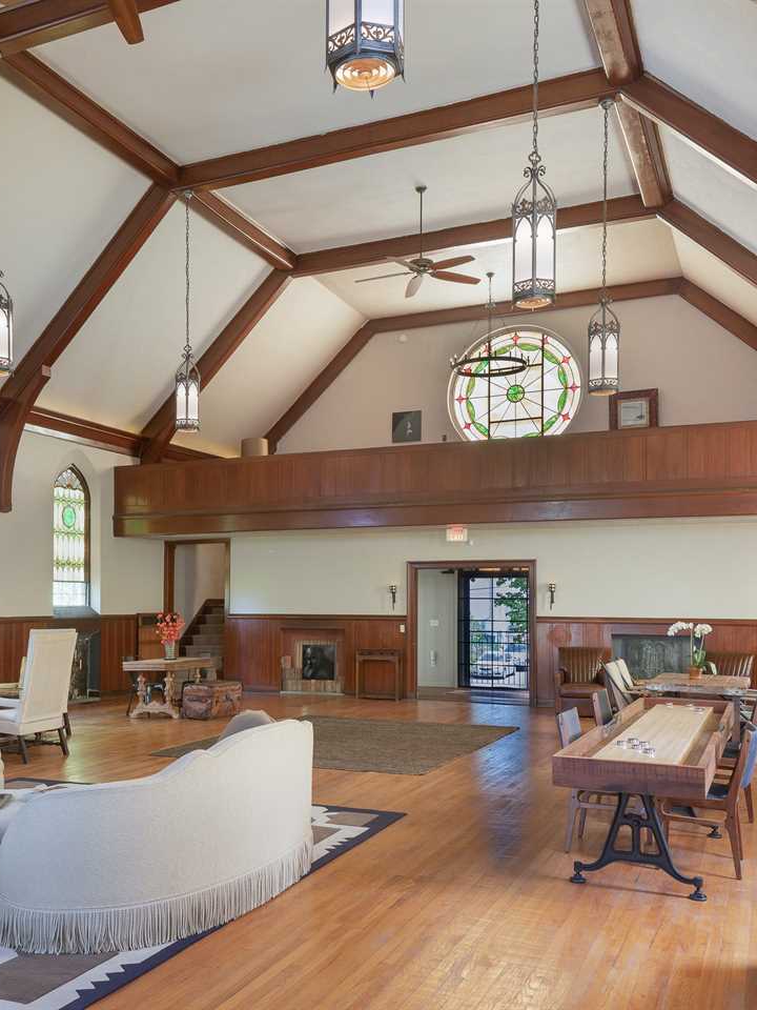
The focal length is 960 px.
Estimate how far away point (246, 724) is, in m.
5.320
